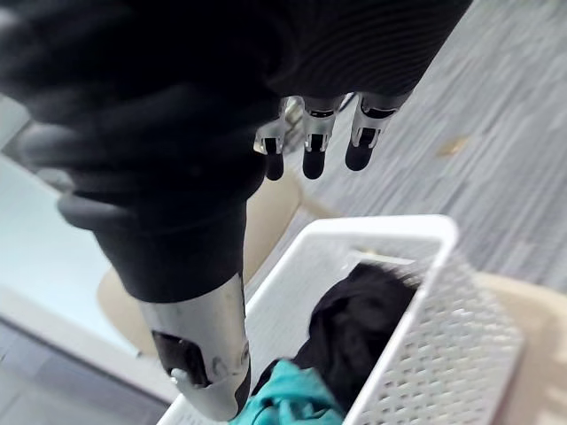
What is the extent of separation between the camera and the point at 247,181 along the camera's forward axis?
2.48 inches

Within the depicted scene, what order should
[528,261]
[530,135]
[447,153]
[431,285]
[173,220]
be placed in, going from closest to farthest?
[173,220] → [431,285] → [528,261] → [530,135] → [447,153]

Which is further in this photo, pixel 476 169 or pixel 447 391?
pixel 476 169

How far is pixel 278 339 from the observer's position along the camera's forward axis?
36.4cm

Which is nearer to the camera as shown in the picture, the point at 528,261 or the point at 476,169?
the point at 528,261

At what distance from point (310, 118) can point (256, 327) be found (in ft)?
0.968

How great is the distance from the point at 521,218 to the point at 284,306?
0.744 meters

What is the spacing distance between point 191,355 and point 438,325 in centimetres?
15.7

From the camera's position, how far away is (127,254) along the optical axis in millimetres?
61

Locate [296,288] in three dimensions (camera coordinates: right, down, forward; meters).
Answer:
(0.027, 0.094, 0.378)

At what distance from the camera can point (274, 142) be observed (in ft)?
0.510

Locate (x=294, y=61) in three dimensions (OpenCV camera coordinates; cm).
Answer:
(0.4, -3.2, 5.4)

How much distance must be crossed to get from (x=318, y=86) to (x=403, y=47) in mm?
22

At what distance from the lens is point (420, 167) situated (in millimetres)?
1229

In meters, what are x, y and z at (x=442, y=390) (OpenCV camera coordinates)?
(0.106, 0.109, 0.170)

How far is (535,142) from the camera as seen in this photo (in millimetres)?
834

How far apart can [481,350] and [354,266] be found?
14.5cm

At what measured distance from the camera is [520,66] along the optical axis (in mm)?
1140

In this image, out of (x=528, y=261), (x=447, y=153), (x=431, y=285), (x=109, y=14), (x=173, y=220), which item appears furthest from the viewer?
(x=447, y=153)

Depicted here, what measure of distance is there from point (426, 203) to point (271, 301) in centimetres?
91.3

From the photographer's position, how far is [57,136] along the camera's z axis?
46 mm

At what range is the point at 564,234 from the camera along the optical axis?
60.8 cm

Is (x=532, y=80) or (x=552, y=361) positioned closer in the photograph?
(x=552, y=361)
